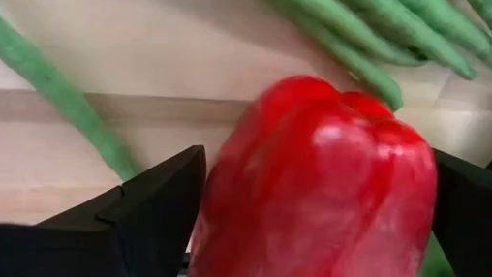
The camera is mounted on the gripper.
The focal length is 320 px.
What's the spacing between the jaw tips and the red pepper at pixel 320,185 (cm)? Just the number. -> 3.6
